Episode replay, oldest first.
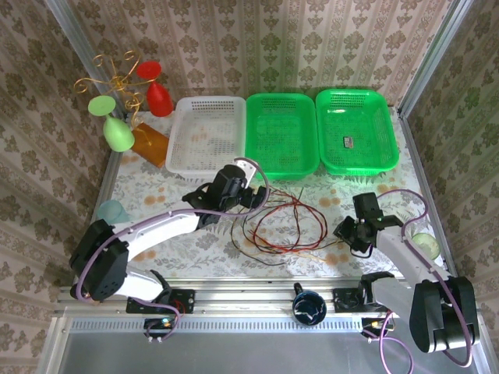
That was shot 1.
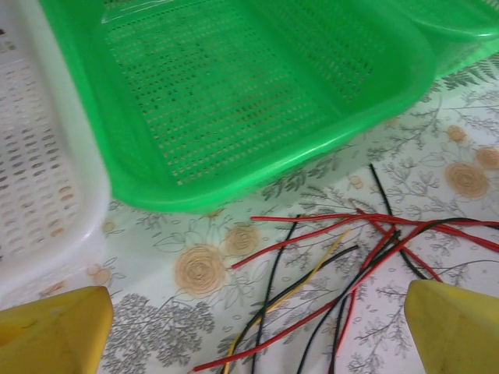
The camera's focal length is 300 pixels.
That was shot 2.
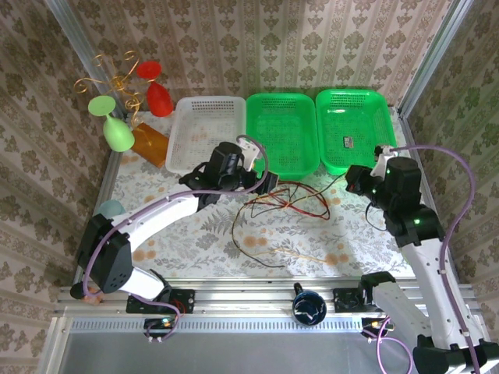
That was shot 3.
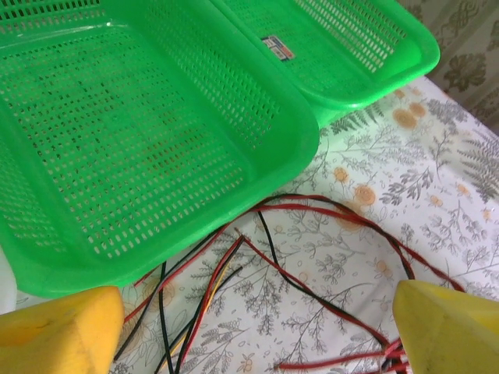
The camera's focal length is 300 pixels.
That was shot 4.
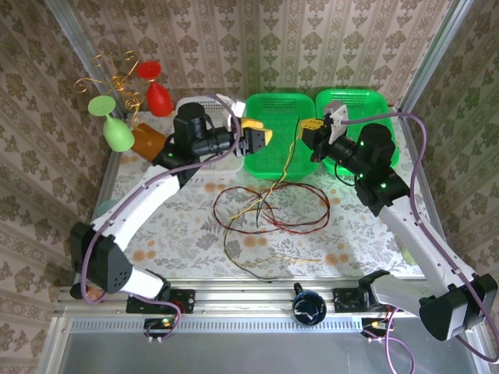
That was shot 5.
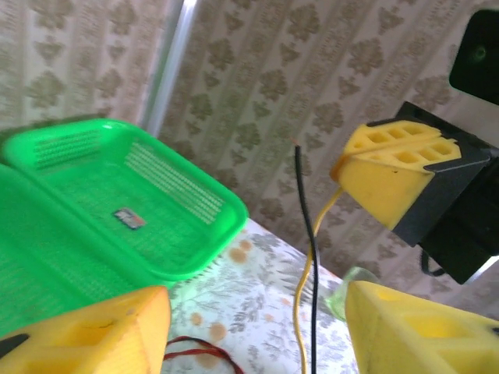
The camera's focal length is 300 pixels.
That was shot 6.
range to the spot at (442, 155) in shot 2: 0.300 metres
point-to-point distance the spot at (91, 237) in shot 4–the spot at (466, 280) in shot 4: 0.405 metres
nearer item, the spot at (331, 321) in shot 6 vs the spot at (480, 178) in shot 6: the spot at (480, 178) in shot 6
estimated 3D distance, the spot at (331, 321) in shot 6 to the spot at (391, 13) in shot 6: 0.591 metres
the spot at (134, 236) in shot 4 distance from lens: 0.282 metres
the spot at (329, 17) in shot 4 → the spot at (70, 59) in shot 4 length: 0.394 metres
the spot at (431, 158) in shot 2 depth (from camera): 0.298 metres
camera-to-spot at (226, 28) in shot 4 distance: 0.312 metres
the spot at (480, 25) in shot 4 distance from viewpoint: 0.494 metres
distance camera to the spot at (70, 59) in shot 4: 0.365 metres
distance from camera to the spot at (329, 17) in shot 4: 0.499 metres
